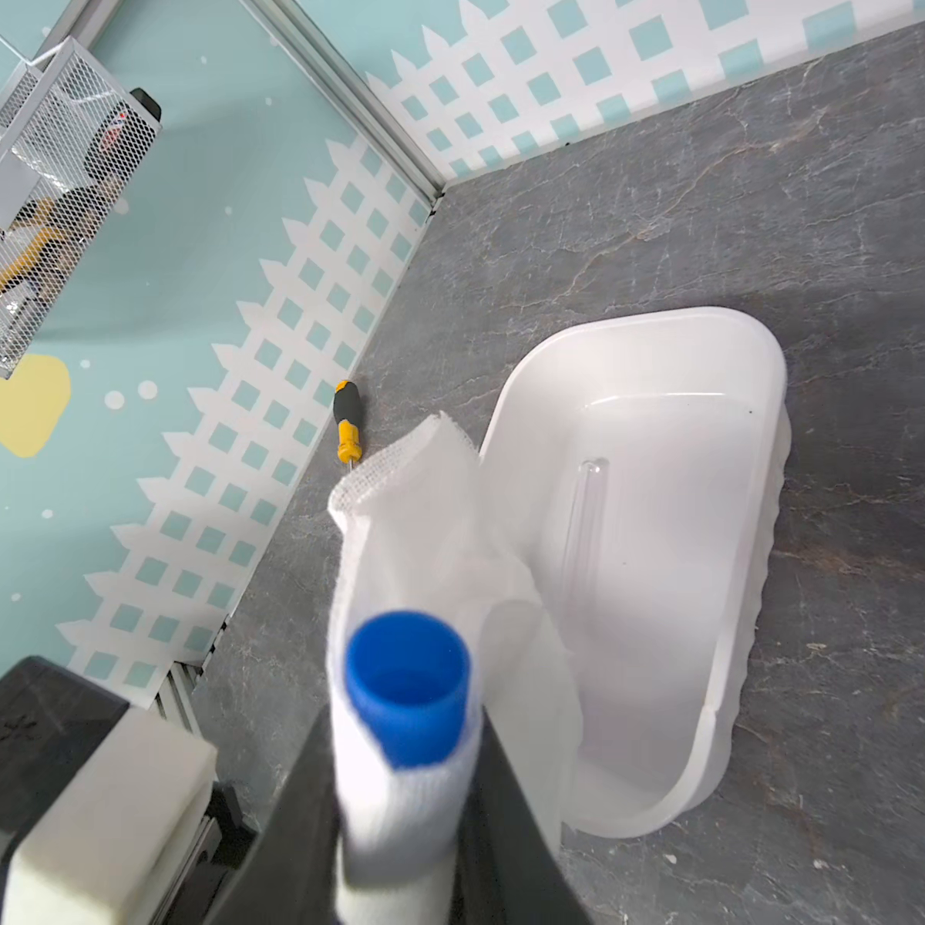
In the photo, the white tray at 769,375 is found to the right of the gripper.
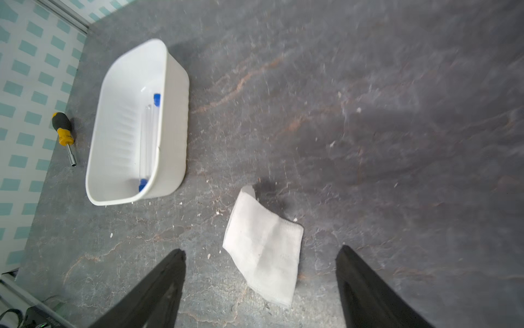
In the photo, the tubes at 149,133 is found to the left of the gripper.
